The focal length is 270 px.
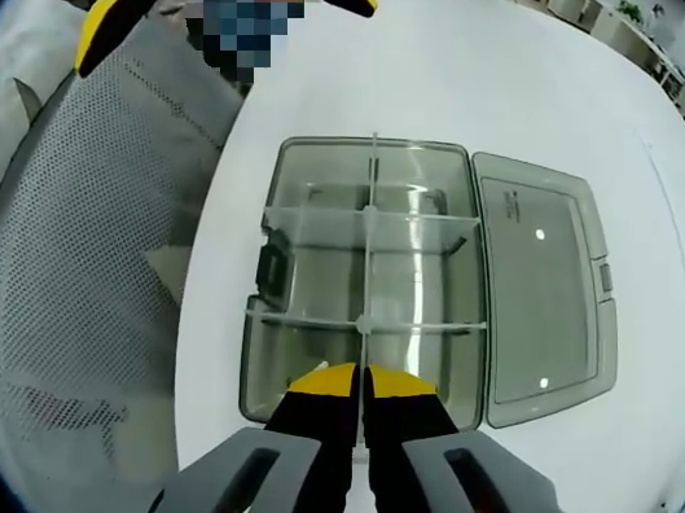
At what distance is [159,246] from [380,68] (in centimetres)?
28.0

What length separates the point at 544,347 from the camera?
0.415 feet

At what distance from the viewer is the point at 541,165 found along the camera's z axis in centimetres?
18.9

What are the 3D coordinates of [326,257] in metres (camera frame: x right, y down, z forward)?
(-0.010, 0.000, 0.179)

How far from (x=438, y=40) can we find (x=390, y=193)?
267 mm

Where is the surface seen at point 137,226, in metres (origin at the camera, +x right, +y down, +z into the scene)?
(-0.168, -0.022, 0.177)

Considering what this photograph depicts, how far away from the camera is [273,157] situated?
211 millimetres

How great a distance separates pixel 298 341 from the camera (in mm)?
163

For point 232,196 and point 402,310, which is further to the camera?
point 232,196

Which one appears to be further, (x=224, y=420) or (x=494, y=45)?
(x=494, y=45)

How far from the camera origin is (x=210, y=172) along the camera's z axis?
0.23 m

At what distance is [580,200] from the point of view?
0.15 m

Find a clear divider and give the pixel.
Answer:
[372, 174]

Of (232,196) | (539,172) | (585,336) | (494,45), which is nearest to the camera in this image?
(585,336)

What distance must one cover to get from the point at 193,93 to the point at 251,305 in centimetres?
21.7

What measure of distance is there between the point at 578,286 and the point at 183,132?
345 millimetres

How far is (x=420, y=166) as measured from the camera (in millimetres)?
164

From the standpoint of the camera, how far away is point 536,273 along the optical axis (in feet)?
0.46
